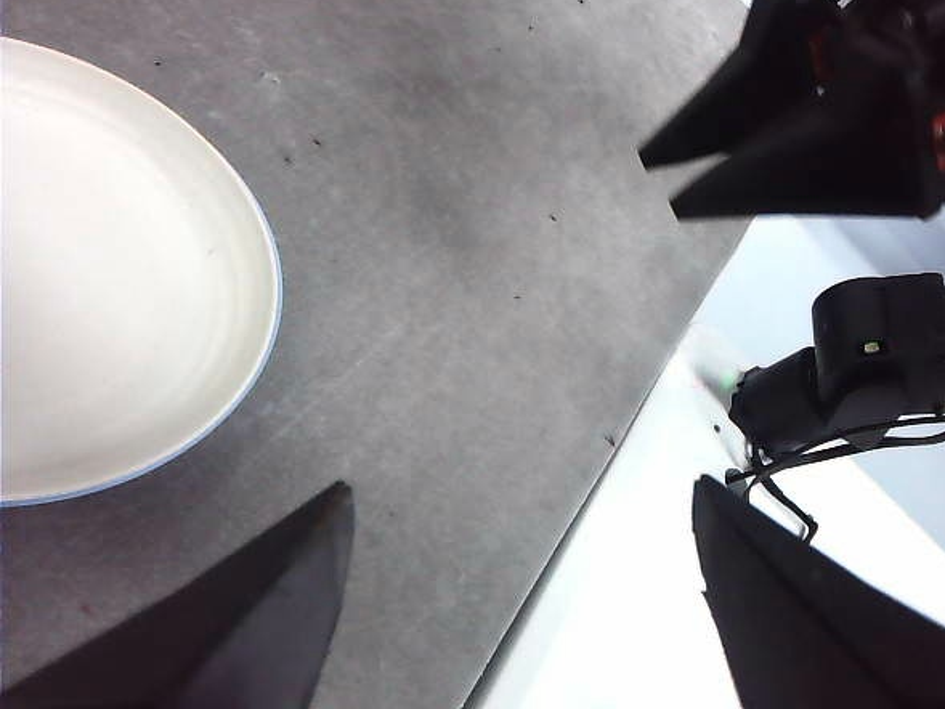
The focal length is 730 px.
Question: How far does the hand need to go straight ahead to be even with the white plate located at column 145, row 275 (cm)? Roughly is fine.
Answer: 21 cm ahead.

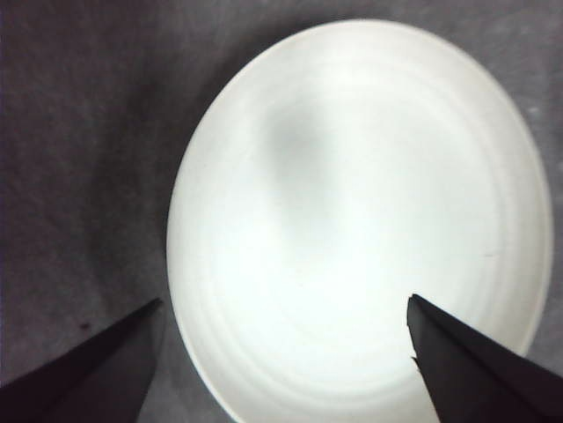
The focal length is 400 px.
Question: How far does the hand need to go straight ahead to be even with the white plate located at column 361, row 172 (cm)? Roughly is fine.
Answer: 10 cm ahead.

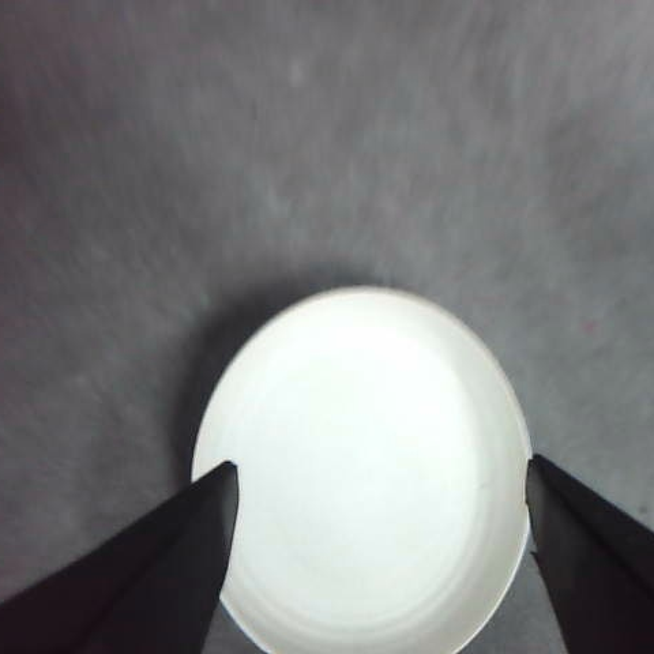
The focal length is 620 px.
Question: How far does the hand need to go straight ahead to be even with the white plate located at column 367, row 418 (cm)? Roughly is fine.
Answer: 21 cm ahead.

